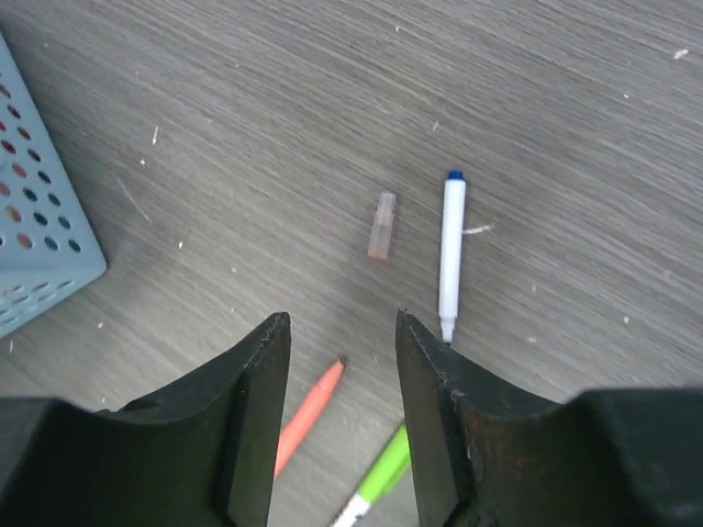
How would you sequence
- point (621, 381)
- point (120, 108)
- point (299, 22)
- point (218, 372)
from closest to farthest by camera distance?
point (218, 372) → point (621, 381) → point (299, 22) → point (120, 108)

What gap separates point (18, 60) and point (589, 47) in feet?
1.10

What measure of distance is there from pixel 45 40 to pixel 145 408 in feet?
1.00

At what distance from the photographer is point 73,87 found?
0.868 ft

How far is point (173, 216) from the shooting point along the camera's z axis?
25.0 cm

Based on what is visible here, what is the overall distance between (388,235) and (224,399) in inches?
6.12

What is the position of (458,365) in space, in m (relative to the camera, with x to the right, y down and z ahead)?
(0.025, 0.021, 0.096)

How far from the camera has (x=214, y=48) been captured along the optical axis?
0.24 m

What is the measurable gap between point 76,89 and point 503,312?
0.28 m

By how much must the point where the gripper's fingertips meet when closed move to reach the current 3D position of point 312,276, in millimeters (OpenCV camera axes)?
(-16, -14, 82)

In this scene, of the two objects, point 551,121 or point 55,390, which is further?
point 55,390

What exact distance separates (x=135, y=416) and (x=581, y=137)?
0.22 metres

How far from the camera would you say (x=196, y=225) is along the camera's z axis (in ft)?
0.81

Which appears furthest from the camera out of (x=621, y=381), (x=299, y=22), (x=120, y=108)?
(x=120, y=108)

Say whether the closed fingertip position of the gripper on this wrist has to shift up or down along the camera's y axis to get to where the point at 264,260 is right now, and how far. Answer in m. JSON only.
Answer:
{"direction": "up", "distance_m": 0.022}

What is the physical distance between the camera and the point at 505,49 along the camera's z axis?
0.21 meters

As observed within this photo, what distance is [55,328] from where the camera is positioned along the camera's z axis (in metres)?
0.27

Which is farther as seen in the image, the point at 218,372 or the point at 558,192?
the point at 558,192

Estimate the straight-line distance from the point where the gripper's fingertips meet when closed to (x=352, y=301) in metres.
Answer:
0.08

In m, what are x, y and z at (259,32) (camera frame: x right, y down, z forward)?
(-0.048, -0.132, 0.238)

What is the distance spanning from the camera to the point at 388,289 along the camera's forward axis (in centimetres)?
22.3

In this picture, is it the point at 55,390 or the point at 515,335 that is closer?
the point at 515,335

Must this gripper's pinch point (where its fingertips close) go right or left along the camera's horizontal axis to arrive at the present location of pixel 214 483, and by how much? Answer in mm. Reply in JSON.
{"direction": "left", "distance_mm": 18}

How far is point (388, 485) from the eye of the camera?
216 millimetres

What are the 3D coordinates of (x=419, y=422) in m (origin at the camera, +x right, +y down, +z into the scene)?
(0.017, 0.035, 0.097)

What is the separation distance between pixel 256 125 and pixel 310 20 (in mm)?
63

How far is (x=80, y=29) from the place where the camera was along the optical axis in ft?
0.86
